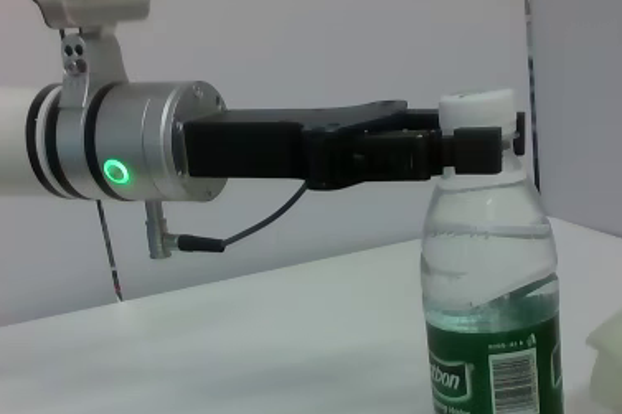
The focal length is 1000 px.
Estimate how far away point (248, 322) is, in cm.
75.8
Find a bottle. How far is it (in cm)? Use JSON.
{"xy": [487, 261], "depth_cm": 42.0}
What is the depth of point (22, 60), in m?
0.79
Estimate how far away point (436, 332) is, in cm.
44.7
